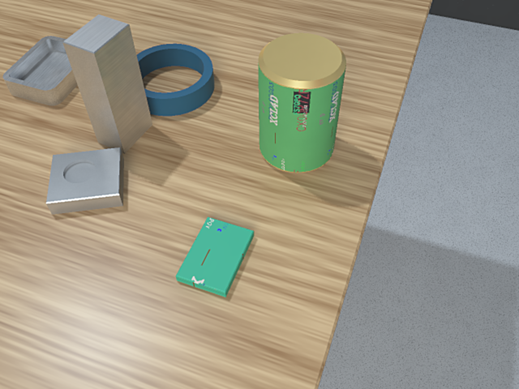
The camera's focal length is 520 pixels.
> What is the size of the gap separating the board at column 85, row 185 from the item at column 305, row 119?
About 13.3 cm.
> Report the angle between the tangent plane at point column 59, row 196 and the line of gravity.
About 89 deg.
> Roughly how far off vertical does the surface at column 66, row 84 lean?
About 0 deg.
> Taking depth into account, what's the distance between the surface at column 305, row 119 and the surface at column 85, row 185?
About 20.6 cm.
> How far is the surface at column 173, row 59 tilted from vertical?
About 0 deg.
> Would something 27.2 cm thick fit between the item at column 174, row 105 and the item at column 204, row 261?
No.
